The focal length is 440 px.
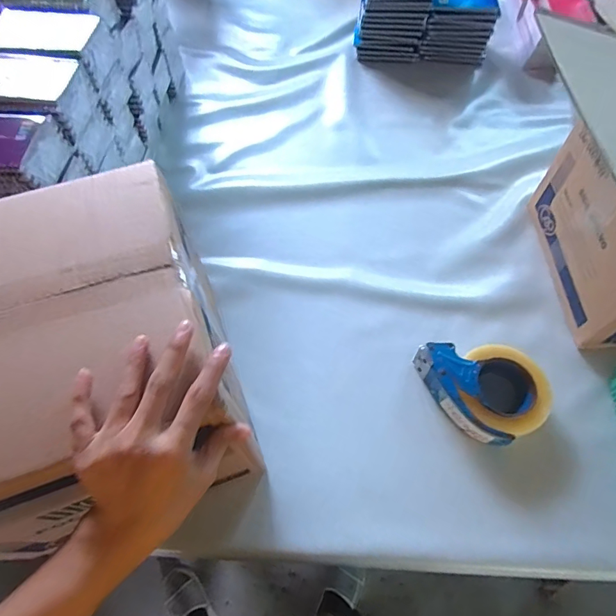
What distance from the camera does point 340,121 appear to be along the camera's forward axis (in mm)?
933

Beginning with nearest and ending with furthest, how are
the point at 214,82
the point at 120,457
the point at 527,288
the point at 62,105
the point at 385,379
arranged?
the point at 120,457 → the point at 62,105 → the point at 385,379 → the point at 527,288 → the point at 214,82

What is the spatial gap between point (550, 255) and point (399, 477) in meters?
0.455

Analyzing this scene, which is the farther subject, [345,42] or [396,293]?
[345,42]

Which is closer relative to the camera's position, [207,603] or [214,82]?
[214,82]

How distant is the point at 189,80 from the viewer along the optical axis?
40.03 inches

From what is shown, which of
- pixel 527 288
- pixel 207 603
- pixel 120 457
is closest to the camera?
pixel 120 457

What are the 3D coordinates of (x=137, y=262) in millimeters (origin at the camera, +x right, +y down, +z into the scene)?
(-149, -40, 384)

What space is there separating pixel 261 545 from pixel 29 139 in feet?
1.822

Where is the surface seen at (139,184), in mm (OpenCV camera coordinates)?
(-164, -120, 427)

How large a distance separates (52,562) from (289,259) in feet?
1.879

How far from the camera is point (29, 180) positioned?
0.479 meters

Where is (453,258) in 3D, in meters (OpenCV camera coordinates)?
(0.253, -0.086, 0.761)

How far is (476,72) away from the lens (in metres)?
1.025

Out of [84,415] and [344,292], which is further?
[344,292]

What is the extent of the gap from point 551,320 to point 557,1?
2.539 ft

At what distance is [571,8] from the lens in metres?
0.963

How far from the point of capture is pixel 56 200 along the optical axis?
42.2cm

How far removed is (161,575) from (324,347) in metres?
1.087

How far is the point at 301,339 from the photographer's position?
0.683m

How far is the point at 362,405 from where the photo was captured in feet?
2.088

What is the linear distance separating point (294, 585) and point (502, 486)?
1002 mm

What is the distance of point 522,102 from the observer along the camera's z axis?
3.151 ft
